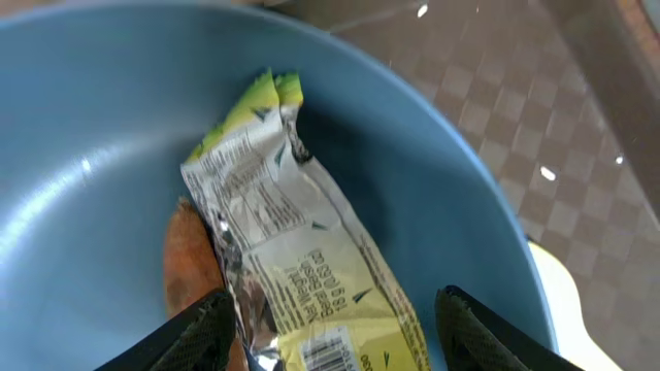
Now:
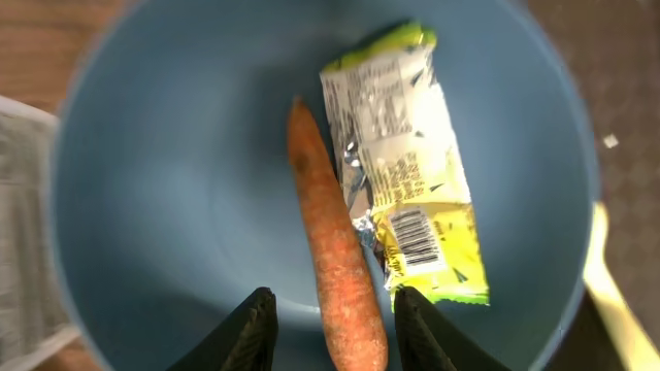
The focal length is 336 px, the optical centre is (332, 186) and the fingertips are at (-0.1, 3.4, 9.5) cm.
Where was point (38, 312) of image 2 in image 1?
out of view
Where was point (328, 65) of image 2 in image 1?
[192, 153]
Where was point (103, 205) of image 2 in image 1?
out of view
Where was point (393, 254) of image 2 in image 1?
out of view
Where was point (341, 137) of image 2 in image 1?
[219, 246]
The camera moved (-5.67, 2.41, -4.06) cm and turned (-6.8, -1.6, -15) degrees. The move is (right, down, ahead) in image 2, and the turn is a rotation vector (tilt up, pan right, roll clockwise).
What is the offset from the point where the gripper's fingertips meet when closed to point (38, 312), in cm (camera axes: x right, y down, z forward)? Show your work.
Match in image 1: out of view, so can't triangulate
Depth ≈ 12.8 cm
Right of the camera ≈ -11.4 cm
Down from the camera ≈ 4.9 cm
Offset = (right, down, depth) - fingertips = (-11.4, 4.9, 12.8) - (-0.1, 3.4, 9.5) = (-11.3, 1.5, 3.3) cm
Is that point where the fingertips would close? no
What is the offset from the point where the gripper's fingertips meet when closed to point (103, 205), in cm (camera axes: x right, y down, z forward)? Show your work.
Match in image 1: out of view, so can't triangulate
Depth ≈ 13.0 cm
Right of the camera ≈ -9.0 cm
Down from the camera ≈ 0.8 cm
Offset = (right, down, depth) - fingertips = (-9.0, 0.8, 13.0) - (-0.1, 3.4, 9.5) = (-8.9, -2.6, 3.5) cm
Is that point where the fingertips would close? no
